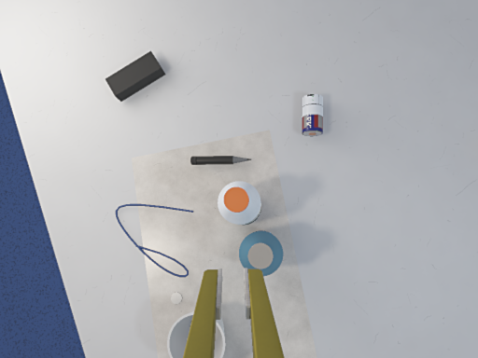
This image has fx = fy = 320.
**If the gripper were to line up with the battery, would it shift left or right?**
right

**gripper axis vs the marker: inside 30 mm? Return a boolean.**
false

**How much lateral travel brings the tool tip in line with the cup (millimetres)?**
left 76 mm

